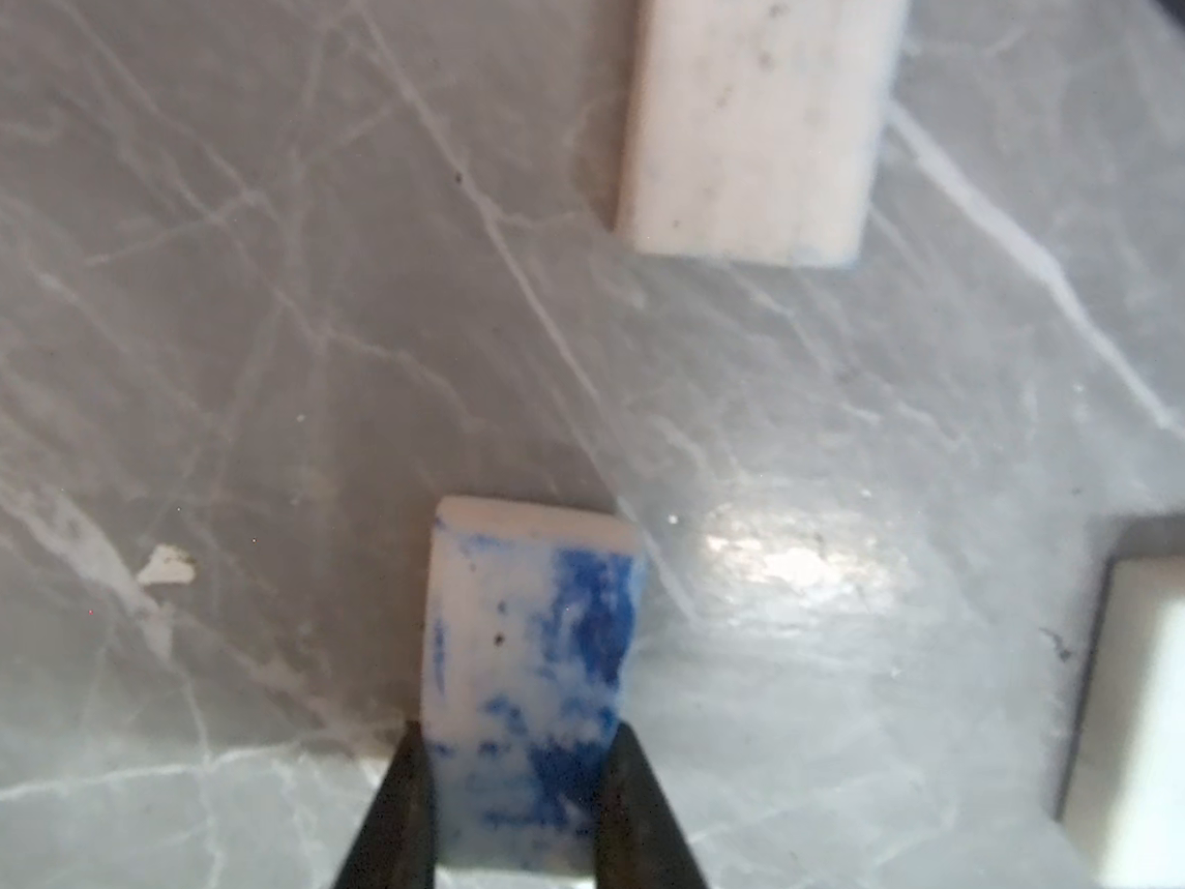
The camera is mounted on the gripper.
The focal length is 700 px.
The camera is separated from the pale eraser at pixel (538, 572) by 8 cm.
Measured end to end, the pale eraser at pixel (538, 572) is approximately 4 cm.
